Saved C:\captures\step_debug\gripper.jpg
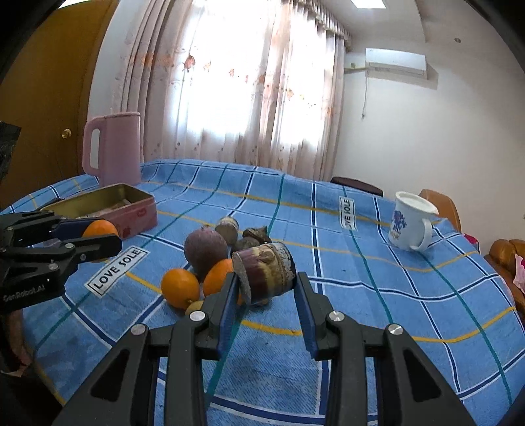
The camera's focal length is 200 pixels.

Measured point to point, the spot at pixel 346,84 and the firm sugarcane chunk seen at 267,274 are 2.9 m apart.
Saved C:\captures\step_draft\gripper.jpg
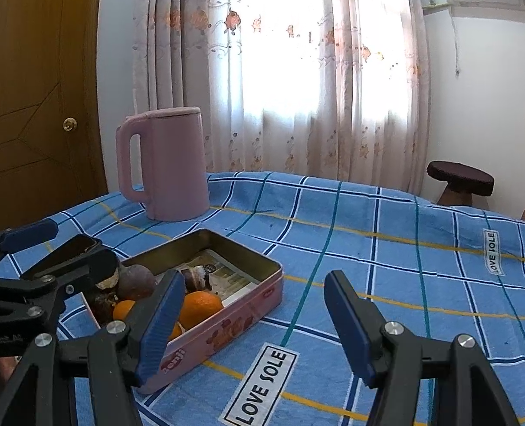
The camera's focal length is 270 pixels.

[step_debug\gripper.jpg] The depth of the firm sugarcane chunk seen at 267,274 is 0.1 m.
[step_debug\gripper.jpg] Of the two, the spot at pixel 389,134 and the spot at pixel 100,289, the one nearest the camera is the spot at pixel 100,289.
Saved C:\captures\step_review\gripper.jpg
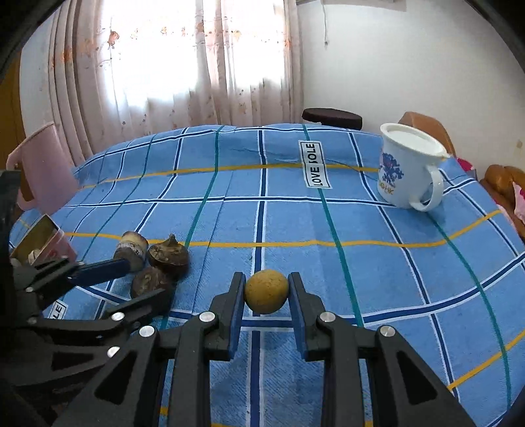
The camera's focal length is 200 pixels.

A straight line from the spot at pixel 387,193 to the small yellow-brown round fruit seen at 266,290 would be 0.2 m long.
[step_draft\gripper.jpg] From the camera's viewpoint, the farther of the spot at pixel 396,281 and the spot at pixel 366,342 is the spot at pixel 396,281.
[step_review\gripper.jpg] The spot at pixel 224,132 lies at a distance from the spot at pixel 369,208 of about 0.3 m.
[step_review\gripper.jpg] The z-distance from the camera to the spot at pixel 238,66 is 1.2 m.
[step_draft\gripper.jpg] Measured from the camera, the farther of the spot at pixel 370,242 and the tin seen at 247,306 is the spot at pixel 370,242.
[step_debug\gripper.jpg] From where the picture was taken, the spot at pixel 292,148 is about 1.9 m away.
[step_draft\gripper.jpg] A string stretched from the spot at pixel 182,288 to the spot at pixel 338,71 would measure 1.6 m.
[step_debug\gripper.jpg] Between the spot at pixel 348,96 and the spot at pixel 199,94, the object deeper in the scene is the spot at pixel 348,96.
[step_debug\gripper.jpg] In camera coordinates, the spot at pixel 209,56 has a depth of 0.9 m.
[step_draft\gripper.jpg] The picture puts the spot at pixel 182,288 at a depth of 0.1 m.
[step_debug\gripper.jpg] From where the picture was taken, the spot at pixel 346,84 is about 2.0 m away.
